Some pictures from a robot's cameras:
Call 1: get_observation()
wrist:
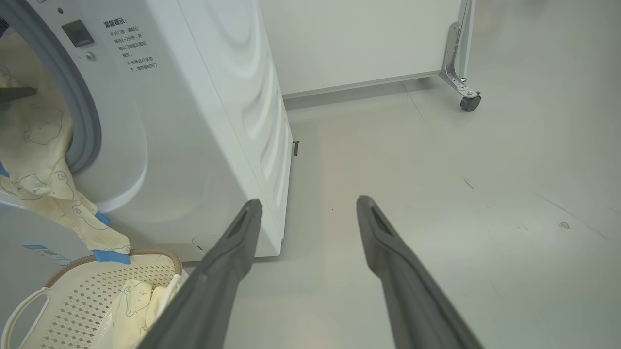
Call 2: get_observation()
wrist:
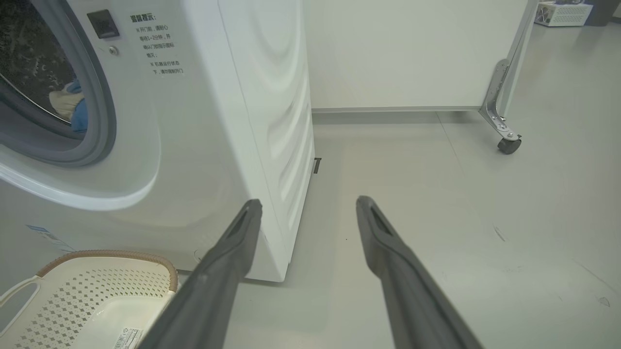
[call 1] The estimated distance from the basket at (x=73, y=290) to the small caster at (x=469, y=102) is 1142 millimetres.
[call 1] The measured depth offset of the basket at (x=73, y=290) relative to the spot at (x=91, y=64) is 195 millimetres.
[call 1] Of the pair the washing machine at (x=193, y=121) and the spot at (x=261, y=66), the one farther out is the spot at (x=261, y=66).
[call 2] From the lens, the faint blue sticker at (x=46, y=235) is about 502 millimetres away.
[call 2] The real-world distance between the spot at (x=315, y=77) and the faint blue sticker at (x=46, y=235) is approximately 811 millimetres.
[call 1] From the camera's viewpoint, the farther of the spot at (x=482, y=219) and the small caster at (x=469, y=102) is the small caster at (x=469, y=102).
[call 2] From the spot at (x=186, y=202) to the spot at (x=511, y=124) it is 1063 millimetres.
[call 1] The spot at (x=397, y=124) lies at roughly 798 millimetres from the camera.
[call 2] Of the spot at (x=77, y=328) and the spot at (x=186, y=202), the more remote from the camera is the spot at (x=77, y=328).
